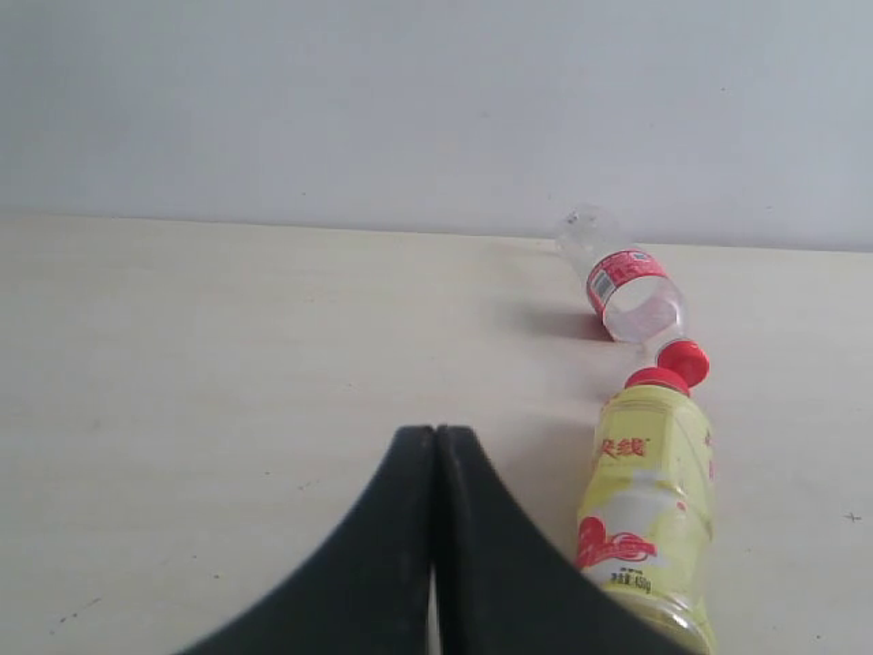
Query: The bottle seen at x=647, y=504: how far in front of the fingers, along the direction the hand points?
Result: The bottle seen at x=647, y=504 is 6.1 in ahead.
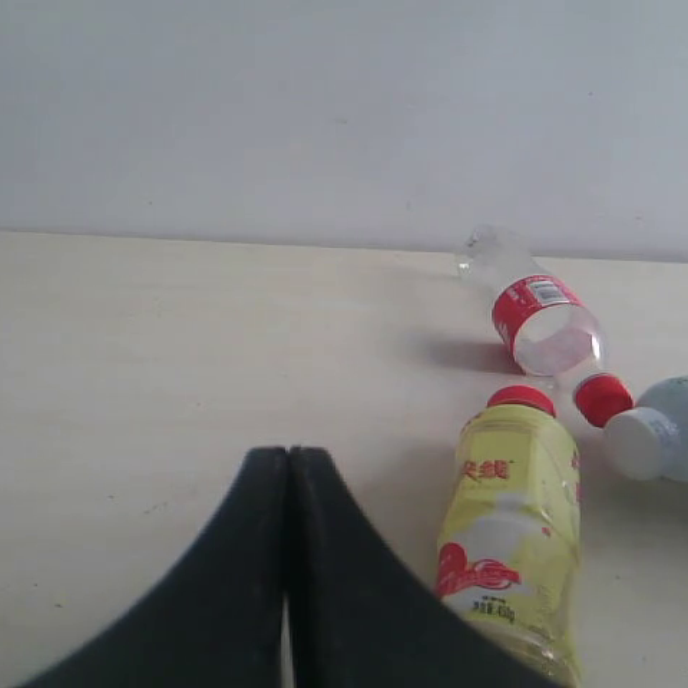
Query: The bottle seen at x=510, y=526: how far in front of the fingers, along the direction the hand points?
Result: The bottle seen at x=510, y=526 is 6.2 in ahead.
